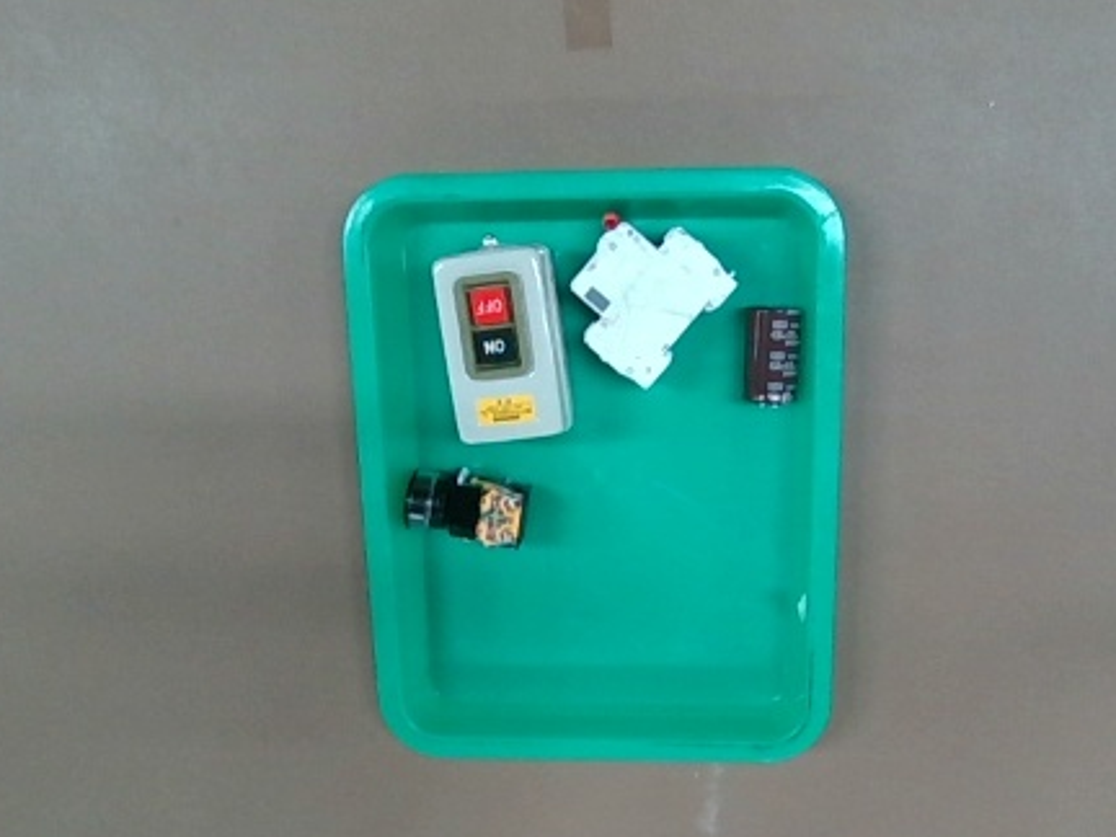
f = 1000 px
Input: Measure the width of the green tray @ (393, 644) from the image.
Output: ~26.3 centimeters
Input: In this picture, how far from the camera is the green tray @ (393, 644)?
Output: ~57.8 centimeters
